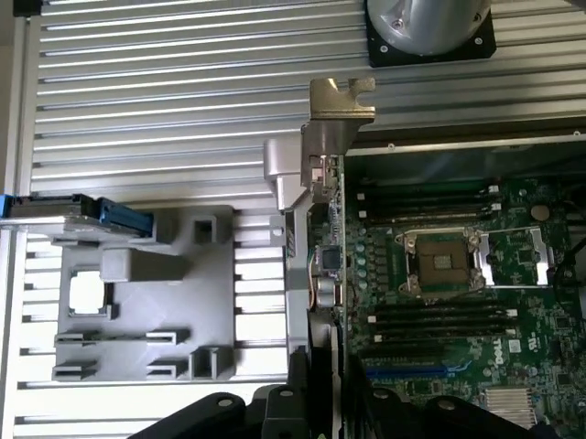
How far away does the spot at <205, 245> sit from the point where this was shot? In cm, please. Number only.

44.3

Judging from the image, how far is the spot at <73, 262> from the spot at <521, 269>? In cm, please. Number only.

53.3

Locate the motherboard and estimate the distance from the camera (cm).

<458, 312>, 39.4 cm

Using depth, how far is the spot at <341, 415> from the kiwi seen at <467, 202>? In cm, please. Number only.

not in view

